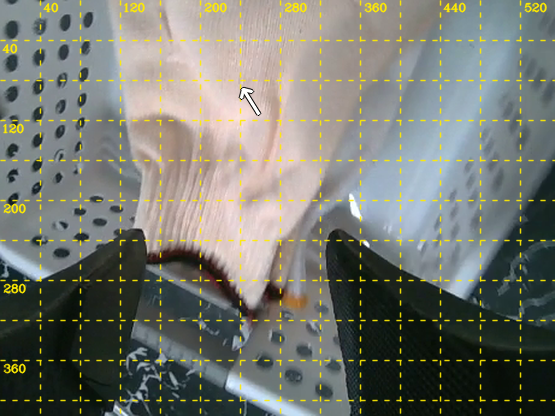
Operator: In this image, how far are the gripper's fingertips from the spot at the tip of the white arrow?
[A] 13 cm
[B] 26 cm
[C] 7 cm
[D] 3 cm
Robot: [C]
